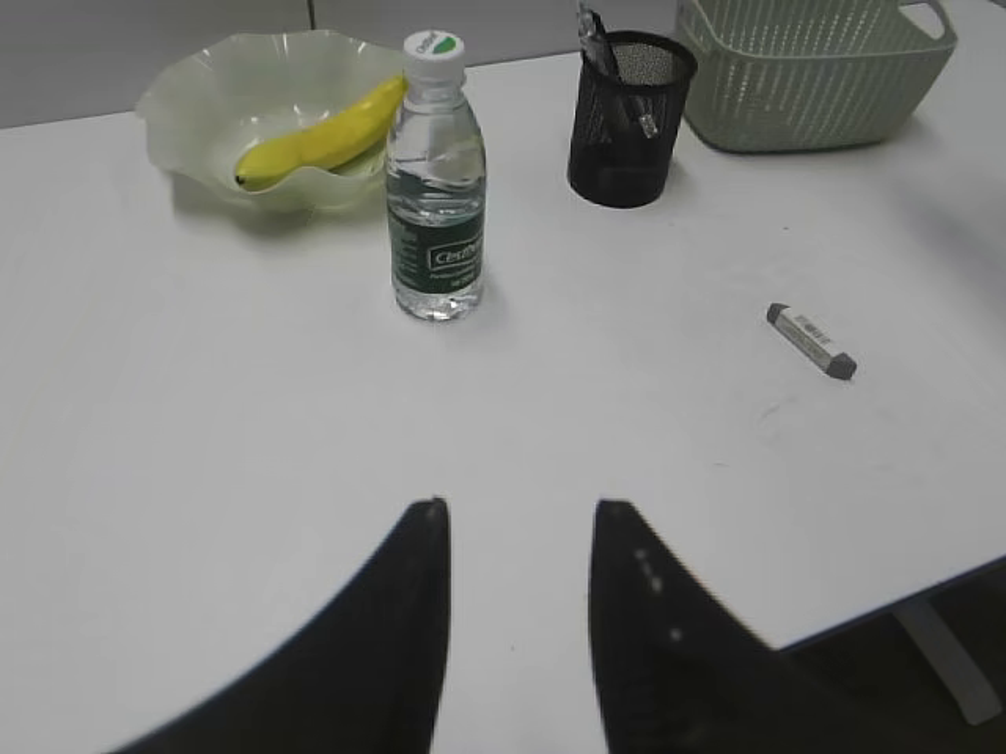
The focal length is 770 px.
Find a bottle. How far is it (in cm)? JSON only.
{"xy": [434, 140], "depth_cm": 41.0}
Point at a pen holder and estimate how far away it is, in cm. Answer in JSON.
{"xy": [626, 124], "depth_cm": 54.0}
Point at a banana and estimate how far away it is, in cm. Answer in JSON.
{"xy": [337, 140], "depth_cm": 57.3}
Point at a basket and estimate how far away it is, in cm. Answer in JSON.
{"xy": [797, 74], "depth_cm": 58.3}
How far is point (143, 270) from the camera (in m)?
0.516
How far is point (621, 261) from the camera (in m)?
0.549
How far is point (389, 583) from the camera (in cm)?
9.1
